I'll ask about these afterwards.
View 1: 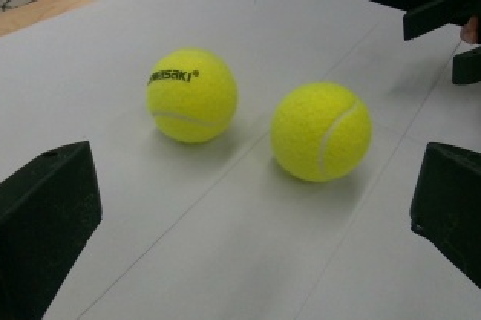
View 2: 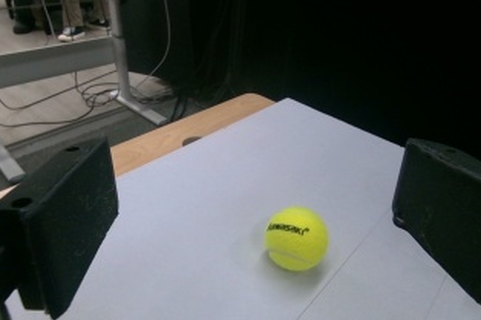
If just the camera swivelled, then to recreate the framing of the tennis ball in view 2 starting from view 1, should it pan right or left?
left
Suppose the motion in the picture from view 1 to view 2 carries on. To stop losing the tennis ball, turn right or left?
right
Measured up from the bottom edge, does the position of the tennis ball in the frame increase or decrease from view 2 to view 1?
increase
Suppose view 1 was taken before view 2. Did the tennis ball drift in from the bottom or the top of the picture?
the top
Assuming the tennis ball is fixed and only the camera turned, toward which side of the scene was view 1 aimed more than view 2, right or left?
right
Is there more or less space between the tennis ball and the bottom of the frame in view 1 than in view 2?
more
